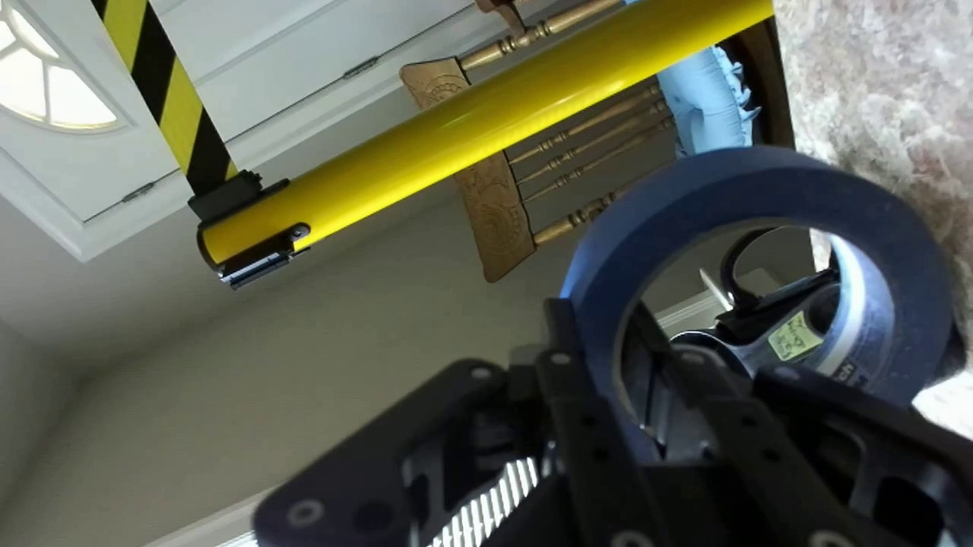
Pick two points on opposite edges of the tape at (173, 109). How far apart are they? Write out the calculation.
True size ≈ 4.9 cm
Edge pixels: (143, 99), (188, 76)
Size in pixels = √((188 − 143)² + (99 − 76)²) = 51 px
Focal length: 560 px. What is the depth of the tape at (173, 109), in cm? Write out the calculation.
Depth = focal length × true size ÷ size in pixels = 560 × 4.9 ÷ 51 = 53.8 cm
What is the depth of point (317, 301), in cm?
185.8
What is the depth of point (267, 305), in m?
1.996
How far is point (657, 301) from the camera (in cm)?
118.8
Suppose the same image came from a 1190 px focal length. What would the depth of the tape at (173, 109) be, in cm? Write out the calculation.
Depth = focal length × true size ÷ size in pixels = 1190 × 4.9 ÷ 51 = 114.3 cm
